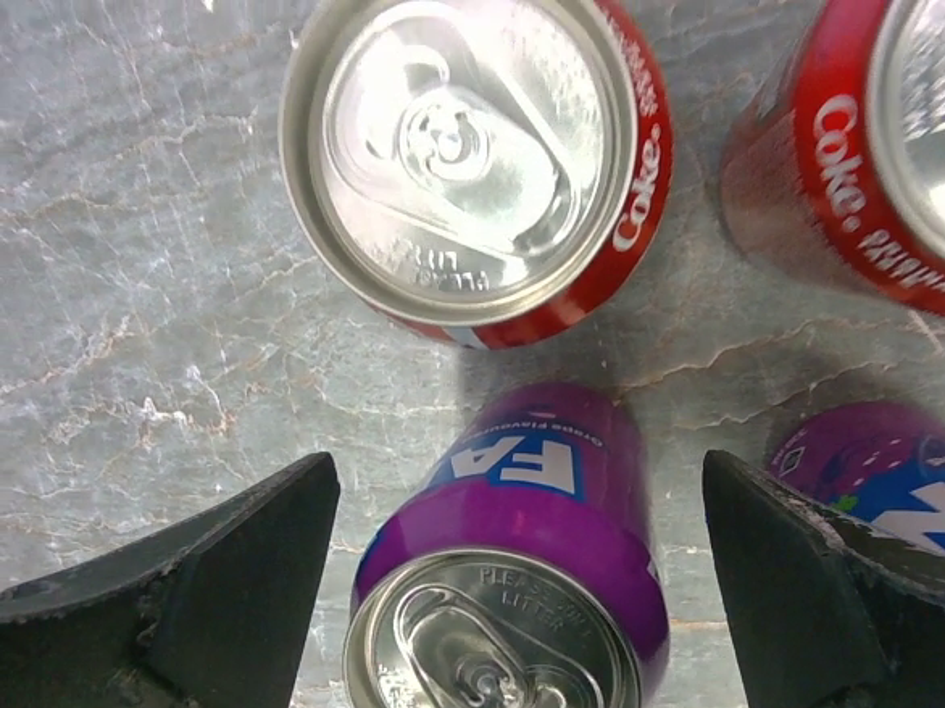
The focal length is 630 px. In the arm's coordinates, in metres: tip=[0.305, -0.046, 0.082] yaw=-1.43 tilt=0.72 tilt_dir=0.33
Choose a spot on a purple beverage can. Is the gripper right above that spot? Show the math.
Purple beverage can: pixel (507, 649)
Spot straight below the gripper: (515, 467)
Error right in the picture ≈ 0.005 m
Error up in the picture ≈ -0.019 m
Picture right, in the arm's axes = (cos(yaw), sin(yaw)) = (cos(-1.43), sin(-1.43)) = (0.140, -0.990)
Picture up, in the arm's axes = (-sin(yaw), cos(yaw)) = (0.990, 0.140)
Move = error right × picture right + error up × picture up = 0.005 × (0.140, -0.990) + (-0.019) × (0.990, 0.140) = (-0.018, -0.008) m
Goal = tip + move = (0.305, -0.046) + (-0.018, -0.008) = (0.287, -0.054) m
Length of the move = √((-0.018)² + (-0.008)²) = 0.01970 m
Lined up (within 0.02 m)? 0.01970 < 0.02, so yes
